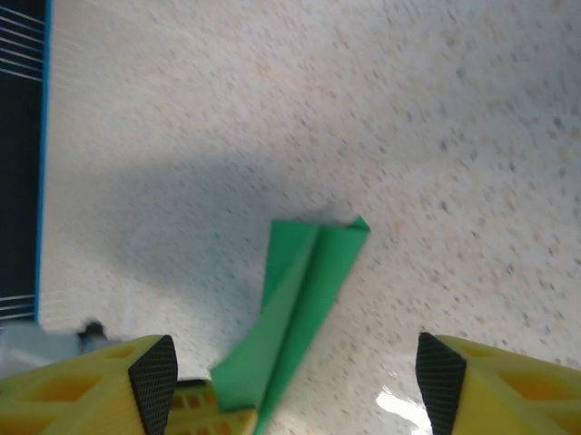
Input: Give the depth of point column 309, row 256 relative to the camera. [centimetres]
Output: approximately 23.2 cm
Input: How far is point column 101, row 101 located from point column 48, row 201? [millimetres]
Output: approximately 266 mm
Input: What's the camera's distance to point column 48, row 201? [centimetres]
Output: approximately 63.2 cm
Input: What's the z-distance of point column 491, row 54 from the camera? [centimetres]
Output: approximately 16.9 cm
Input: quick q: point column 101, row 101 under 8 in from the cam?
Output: no
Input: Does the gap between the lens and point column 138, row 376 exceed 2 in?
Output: yes
